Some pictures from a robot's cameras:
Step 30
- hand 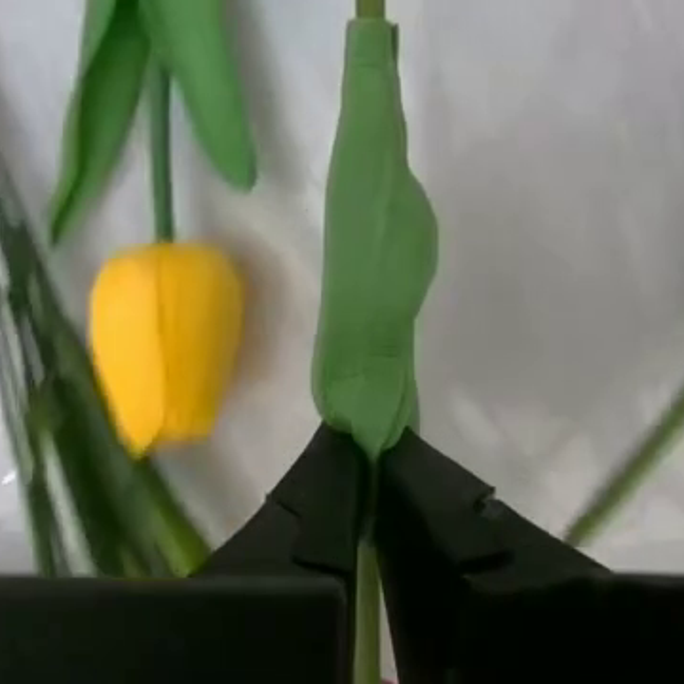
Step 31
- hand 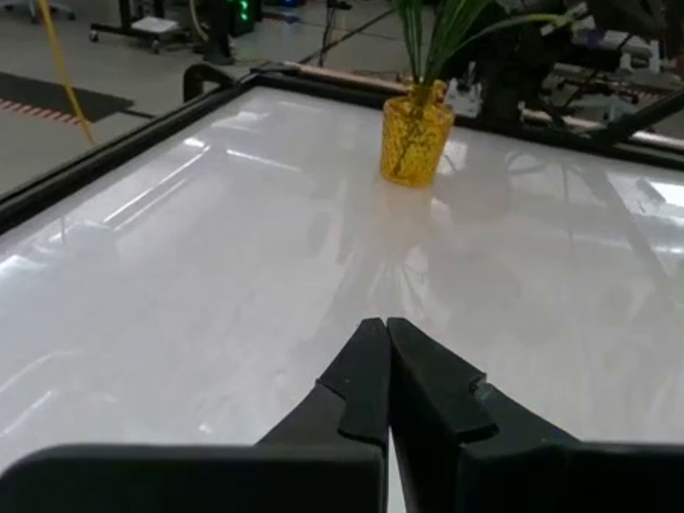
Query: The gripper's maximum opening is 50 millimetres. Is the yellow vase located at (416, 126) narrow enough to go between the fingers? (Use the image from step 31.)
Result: nope
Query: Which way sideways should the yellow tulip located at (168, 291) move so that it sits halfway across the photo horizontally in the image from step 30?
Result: right
